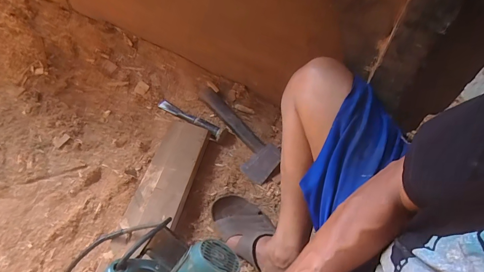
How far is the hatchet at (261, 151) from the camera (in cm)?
87.2
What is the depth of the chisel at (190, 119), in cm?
90.2
